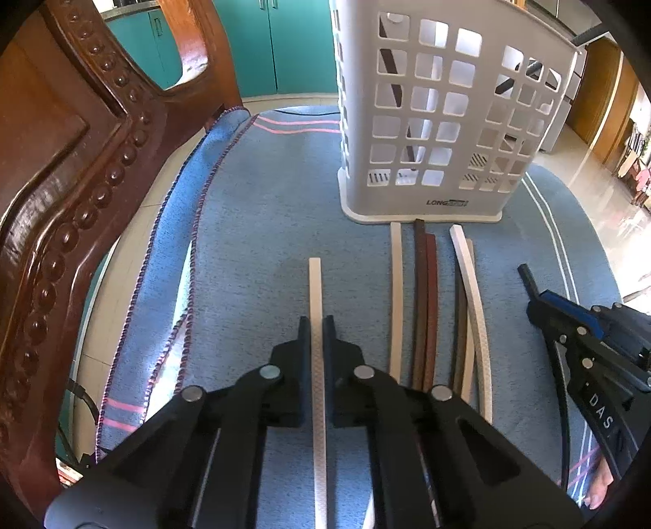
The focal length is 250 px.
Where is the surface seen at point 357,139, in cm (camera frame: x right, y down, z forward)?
(2.2, -6.3, 11.7)

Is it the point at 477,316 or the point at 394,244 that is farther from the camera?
the point at 394,244

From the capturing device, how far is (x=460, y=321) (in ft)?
0.401

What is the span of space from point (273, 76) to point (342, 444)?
4.981ft

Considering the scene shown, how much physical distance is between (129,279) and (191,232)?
2.523 ft

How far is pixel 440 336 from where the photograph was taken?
4.77 inches

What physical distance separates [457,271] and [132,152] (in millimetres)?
201

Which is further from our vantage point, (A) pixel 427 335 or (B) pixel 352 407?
(A) pixel 427 335

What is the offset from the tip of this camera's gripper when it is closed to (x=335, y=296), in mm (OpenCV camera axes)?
(12, -16, 6)

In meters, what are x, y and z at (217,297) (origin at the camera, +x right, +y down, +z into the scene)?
(-0.054, 0.020, 0.131)

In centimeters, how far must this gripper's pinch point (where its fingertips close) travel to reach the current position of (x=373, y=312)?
3.3

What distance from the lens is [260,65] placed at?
1.026 m

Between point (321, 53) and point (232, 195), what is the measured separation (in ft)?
4.358

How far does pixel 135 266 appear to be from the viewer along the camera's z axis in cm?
70.0

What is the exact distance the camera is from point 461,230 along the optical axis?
0.469 feet

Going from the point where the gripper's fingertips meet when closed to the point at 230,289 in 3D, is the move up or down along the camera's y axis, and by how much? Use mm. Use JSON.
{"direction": "up", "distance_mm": 20}

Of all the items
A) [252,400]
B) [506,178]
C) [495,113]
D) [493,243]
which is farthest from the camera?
[493,243]

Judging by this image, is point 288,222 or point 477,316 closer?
point 477,316

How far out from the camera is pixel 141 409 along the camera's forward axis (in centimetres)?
9.6

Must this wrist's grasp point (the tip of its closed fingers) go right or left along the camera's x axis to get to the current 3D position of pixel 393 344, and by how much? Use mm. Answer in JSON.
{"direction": "right", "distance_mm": 40}

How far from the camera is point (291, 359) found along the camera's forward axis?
0.090m

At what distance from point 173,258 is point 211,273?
0.030 m

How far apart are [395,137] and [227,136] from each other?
0.464 feet

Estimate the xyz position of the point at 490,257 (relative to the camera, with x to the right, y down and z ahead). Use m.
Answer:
(0.123, -0.003, 0.144)

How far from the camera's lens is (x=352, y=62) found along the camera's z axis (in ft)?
0.266

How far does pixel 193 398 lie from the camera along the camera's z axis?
0.205 feet

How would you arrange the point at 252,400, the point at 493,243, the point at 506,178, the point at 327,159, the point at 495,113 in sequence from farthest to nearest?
the point at 327,159
the point at 493,243
the point at 506,178
the point at 495,113
the point at 252,400
